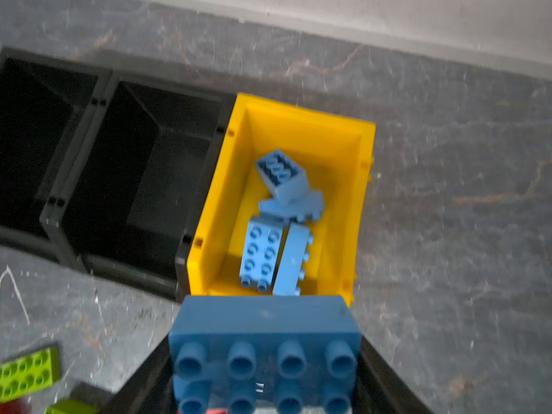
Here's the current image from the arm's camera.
(1) Which is positioned closer to the gripper's fingertips, the studded blue brick seen at column 308, row 207 or the yellow bin seen at column 328, row 143?
Solution: studded blue brick
(2) State whether the blue lego seen at column 283, row 174 appears to the left or right of the gripper in the photo.
Solution: right
(3) For the gripper to avoid the blue lego seen at column 283, row 174, is the correct image-space direction down or up?
Solution: down
